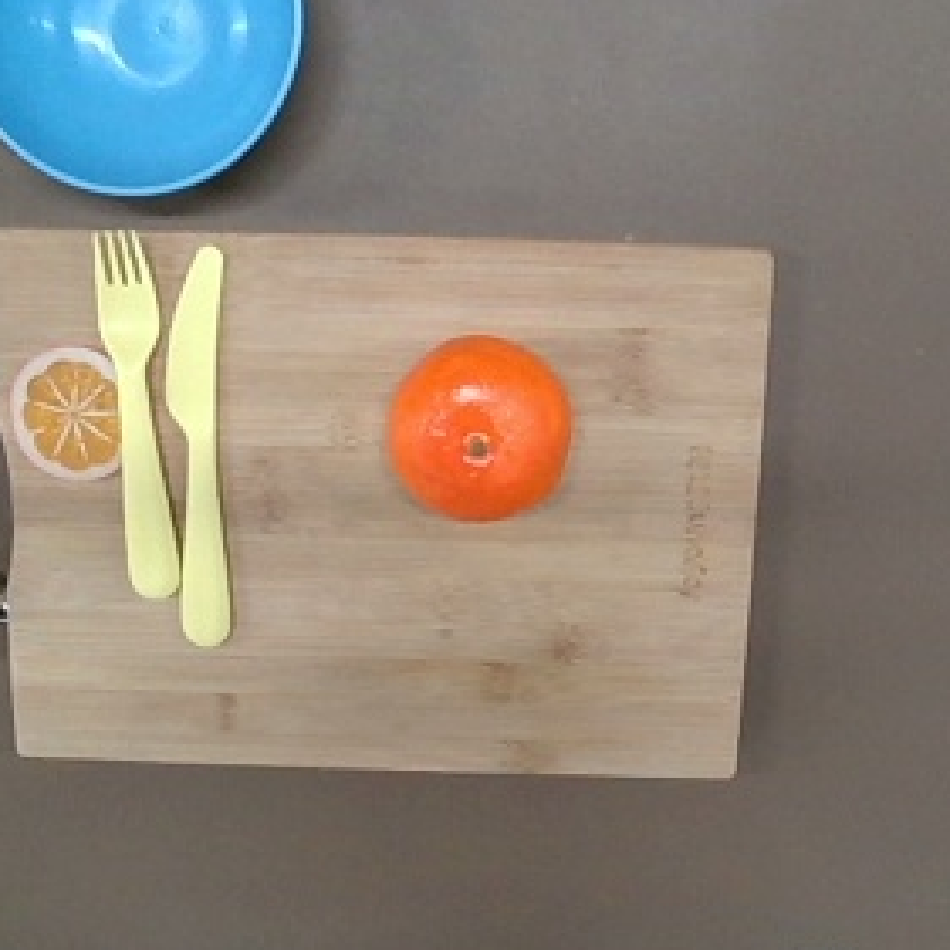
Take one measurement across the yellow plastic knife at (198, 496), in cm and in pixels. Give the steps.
True size ≈ 16.5 cm
Edges: (192, 265), (203, 644)
Size in the image = √((203 - 192)² + (644 - 265)²) = 379 px
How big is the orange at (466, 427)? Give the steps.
True size ≈ 7.2 cm
Edges: (390, 427), (573, 427)
Size in the image = 573 - 390 = 183 px
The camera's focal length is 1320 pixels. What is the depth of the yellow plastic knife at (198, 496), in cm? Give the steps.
Depth = focal length · true size / size in the image = 1320 · 16.5 / 379 = 57.5 cm
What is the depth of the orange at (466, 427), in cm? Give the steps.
Depth = focal length · true size / size in the image = 1320 · 7.2 / 183 = 51.9 cm
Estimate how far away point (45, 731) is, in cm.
59.3
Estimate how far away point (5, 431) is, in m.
0.563
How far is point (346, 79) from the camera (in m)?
0.547
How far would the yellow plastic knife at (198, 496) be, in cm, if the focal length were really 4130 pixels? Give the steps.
Depth = focal length · true size / size in the image = 4130 · 16.5 / 379 = 179.8 cm
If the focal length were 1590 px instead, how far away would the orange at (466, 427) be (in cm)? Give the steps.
Depth = focal length · true size / size in the image = 1590 · 7.2 / 183 = 62.6 cm
